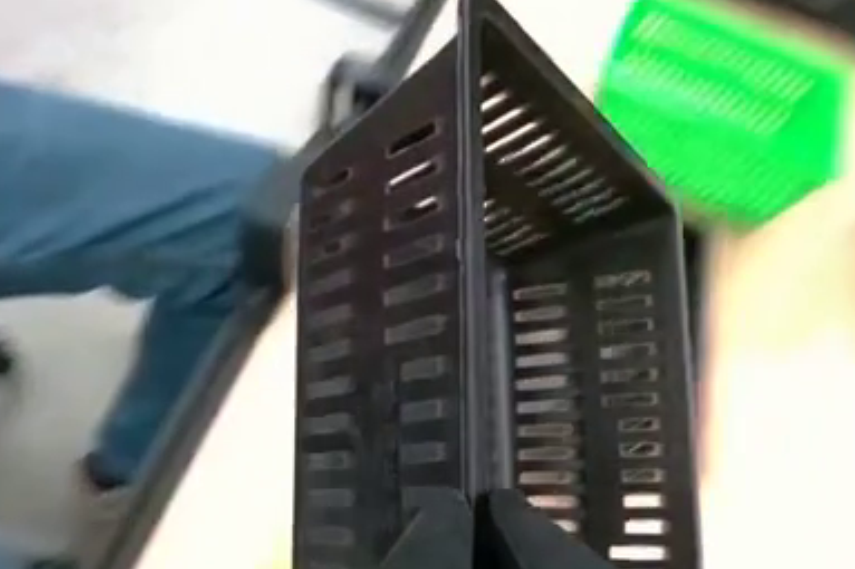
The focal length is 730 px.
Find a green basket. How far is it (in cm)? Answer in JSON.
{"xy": [717, 97], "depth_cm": 48.6}
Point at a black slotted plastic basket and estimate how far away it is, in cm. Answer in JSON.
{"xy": [474, 425], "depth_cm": 11.3}
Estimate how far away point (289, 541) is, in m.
0.30
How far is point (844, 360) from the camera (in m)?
0.41
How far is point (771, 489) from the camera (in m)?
0.36
